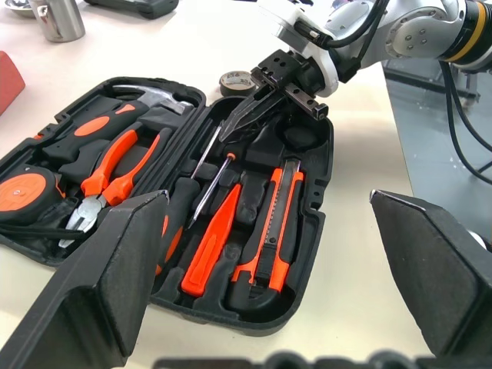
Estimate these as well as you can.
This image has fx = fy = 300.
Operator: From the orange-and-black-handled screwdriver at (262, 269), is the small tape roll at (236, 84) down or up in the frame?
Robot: up
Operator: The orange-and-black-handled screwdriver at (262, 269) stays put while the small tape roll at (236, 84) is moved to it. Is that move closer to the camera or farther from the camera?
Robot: closer
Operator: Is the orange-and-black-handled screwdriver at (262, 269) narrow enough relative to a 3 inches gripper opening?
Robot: yes
